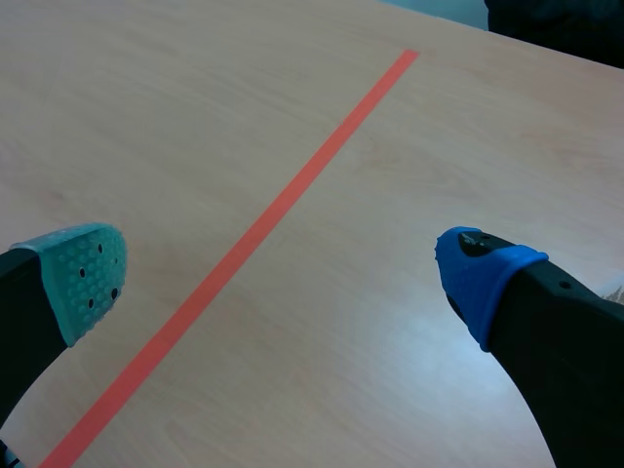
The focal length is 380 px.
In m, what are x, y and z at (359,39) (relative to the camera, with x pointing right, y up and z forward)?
(0.058, 0.274, 0.537)

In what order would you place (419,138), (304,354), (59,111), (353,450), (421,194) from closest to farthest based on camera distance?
(353,450), (304,354), (421,194), (419,138), (59,111)

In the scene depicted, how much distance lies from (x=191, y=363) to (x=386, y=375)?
6.30 inches

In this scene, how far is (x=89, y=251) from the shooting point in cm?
9.5

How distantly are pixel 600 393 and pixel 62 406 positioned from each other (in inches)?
14.22

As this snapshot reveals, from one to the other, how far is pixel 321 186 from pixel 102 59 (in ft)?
1.27

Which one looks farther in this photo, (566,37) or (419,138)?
(566,37)

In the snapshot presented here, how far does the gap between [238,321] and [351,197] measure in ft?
0.55

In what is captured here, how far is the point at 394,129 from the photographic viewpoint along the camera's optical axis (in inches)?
17.51

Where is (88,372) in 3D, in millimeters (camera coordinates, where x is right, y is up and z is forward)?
(-190, -117, 312)

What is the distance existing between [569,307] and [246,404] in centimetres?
27.8

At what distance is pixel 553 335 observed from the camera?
2.89 inches

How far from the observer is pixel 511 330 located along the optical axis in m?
0.09

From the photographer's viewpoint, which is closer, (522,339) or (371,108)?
(522,339)

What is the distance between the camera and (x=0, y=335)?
0.07 m

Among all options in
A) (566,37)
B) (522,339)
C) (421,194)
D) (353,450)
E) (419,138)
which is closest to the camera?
(522,339)

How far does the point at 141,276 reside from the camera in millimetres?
356

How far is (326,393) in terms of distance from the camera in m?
0.30

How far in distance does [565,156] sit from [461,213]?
5.85 inches

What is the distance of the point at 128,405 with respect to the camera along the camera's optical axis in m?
0.30

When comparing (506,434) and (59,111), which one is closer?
(506,434)

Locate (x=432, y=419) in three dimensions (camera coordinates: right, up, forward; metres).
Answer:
(0.087, -0.143, 0.288)

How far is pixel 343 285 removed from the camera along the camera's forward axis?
347 millimetres
